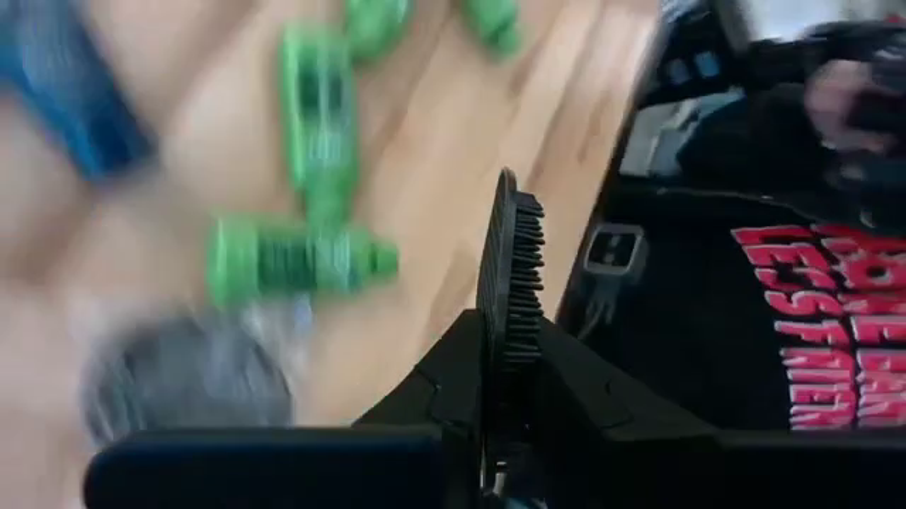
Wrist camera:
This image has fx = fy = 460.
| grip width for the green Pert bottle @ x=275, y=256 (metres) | 0.03 |
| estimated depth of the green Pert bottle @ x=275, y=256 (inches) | 9 |
